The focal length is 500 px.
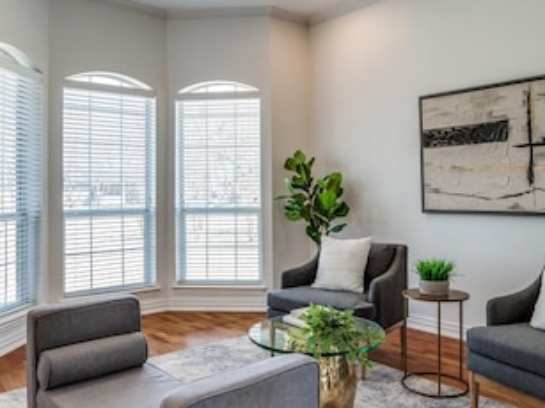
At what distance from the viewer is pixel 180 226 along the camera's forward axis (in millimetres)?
5527

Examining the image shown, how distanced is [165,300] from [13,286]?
1.60m

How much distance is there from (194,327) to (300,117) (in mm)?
2532

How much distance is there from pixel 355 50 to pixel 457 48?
3.93ft

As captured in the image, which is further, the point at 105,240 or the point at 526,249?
the point at 105,240

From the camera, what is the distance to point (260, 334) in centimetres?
295

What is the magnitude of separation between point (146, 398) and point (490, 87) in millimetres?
3422

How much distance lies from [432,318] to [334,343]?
2.32m

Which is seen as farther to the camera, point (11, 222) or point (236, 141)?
point (236, 141)

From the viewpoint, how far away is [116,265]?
17.2ft

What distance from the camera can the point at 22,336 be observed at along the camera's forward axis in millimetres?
4454

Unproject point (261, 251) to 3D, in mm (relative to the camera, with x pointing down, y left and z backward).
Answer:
(511, 104, -5453)

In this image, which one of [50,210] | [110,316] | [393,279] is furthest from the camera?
[50,210]

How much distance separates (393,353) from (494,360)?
4.62 feet

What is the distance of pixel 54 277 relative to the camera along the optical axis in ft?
15.8

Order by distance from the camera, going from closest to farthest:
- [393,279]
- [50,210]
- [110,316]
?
[110,316] < [393,279] < [50,210]

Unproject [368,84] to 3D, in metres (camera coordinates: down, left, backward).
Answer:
(-1.22, -0.99, -5.02)

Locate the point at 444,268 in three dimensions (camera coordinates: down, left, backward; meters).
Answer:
(0.42, -1.12, -3.18)

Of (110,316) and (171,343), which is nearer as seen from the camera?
(110,316)

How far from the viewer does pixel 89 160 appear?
506cm

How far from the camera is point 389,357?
3880mm

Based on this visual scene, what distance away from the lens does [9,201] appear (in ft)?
14.1

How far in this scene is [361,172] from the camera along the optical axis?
5.11 m
